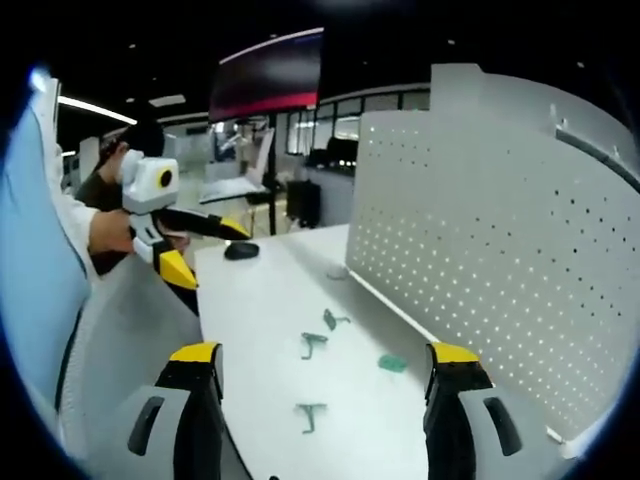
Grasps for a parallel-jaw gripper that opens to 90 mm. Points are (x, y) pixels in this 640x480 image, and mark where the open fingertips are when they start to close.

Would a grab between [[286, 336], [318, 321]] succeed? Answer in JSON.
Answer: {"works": false, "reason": "misses"}

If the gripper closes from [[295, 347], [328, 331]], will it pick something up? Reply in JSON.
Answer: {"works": true}

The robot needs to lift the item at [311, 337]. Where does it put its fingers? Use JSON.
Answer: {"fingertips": [[307, 348], [321, 331]]}

